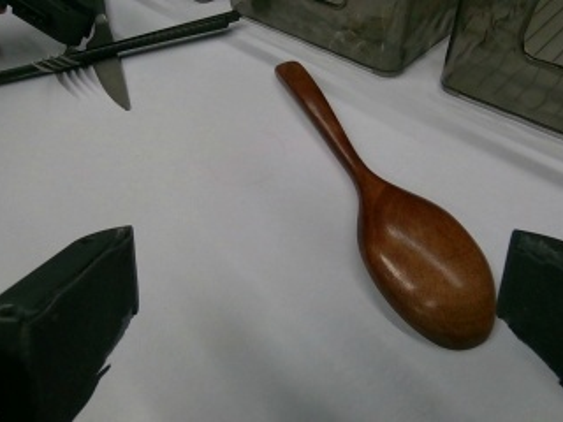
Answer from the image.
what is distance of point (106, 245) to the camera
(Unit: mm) 71
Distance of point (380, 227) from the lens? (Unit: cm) 14.5
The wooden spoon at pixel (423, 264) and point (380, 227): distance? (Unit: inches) 0.8
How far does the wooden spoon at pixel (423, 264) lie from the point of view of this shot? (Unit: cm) 13.3
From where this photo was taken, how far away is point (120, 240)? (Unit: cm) 7.4
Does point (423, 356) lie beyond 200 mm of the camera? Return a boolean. False
